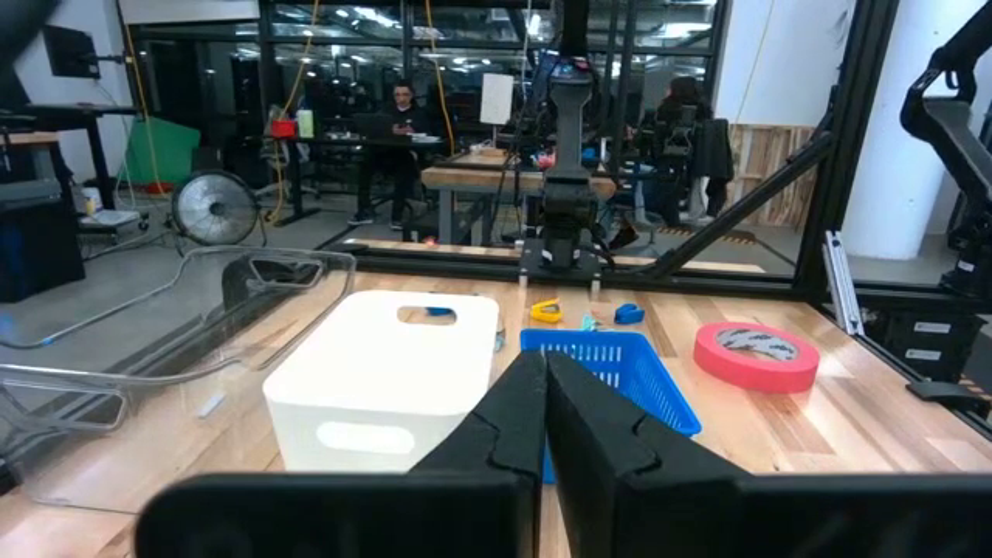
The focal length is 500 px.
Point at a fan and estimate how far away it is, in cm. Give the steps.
Position in the image: (214, 206)
Opposite edges: (172, 207), (258, 207)
Size in the image = 258 − 172 = 86 px
True size ≈ 56.5 cm
Depth = focal length × true size / size in the image = 500 × 56.5 / 86 = 328.5 cm
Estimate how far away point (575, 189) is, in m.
0.714
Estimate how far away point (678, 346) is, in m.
0.588
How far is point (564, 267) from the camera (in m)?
0.755
